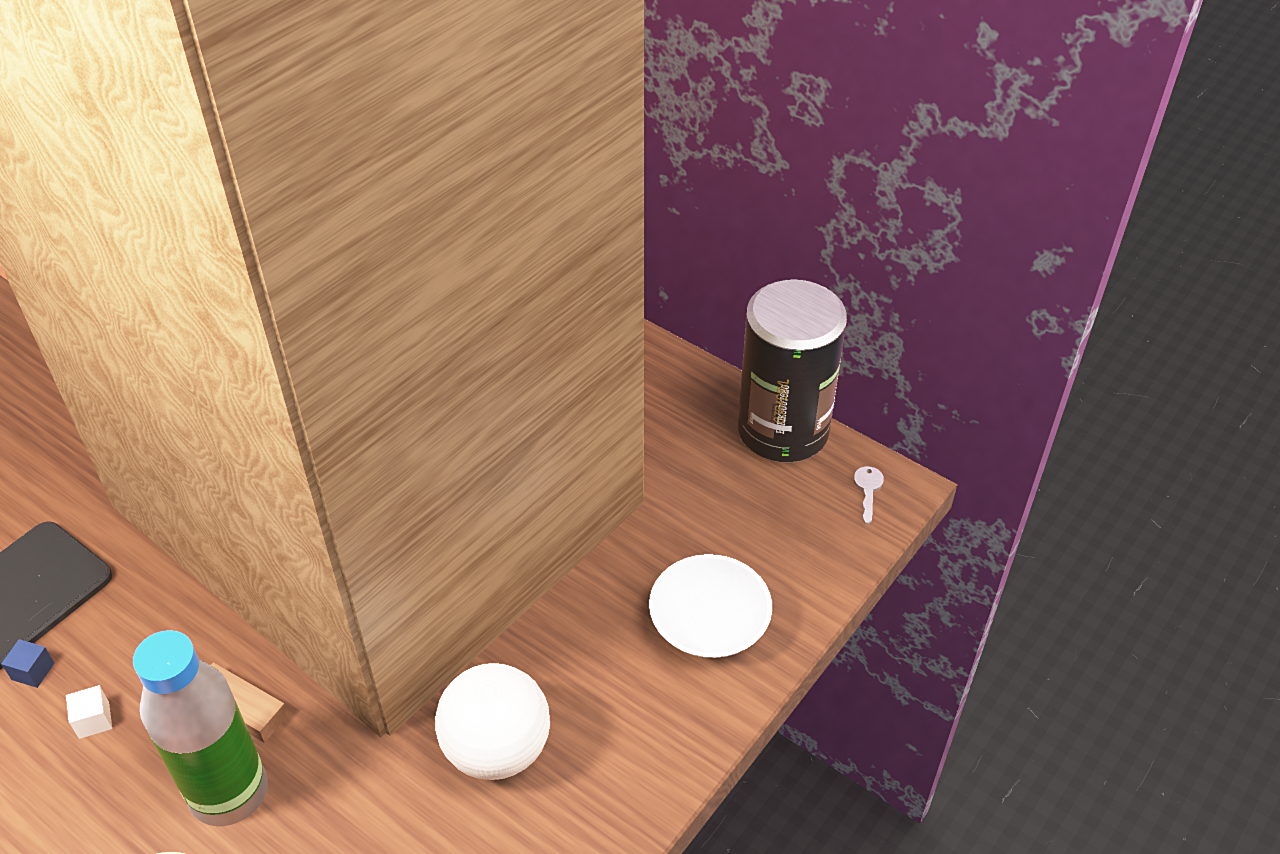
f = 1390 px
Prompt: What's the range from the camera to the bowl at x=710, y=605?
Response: Approximately 902 mm.

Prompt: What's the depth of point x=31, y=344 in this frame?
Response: Approximately 1066 mm.

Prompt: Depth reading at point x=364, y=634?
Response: Approximately 762 mm.

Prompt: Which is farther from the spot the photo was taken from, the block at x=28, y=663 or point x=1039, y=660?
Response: Point x=1039, y=660.

